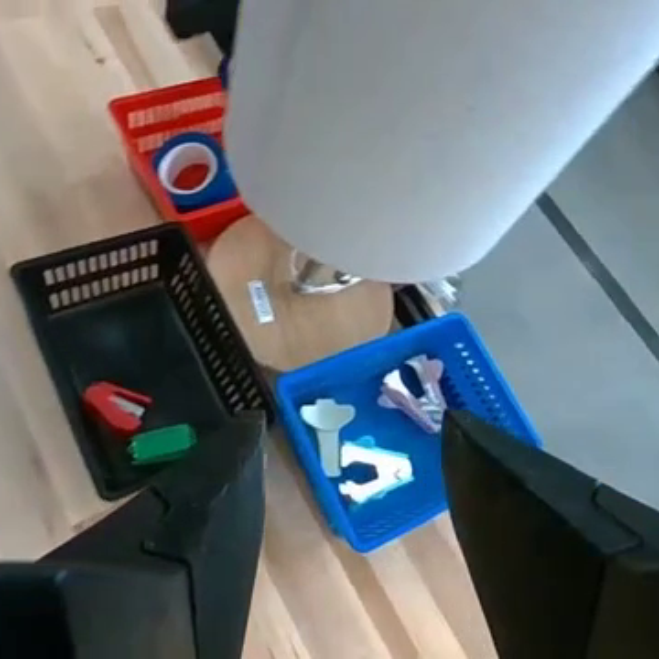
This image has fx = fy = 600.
Determine the lateral and vertical displacement of the end effector required to align it with the green stapler at x=163, y=443 in the tool frame. [mm]
97 millimeters left and 135 millimeters down.
Depth reading at the green stapler at x=163, y=443 in mm?
359 millimeters.
